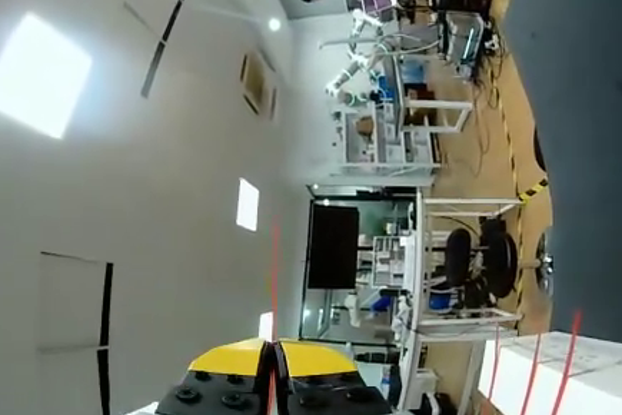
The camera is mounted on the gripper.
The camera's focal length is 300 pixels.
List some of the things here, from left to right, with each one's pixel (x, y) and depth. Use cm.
black monitor: [333, 236], 215.8 cm
white metal workbench: [391, 65], 261.2 cm
black office chair: [488, 268], 126.9 cm

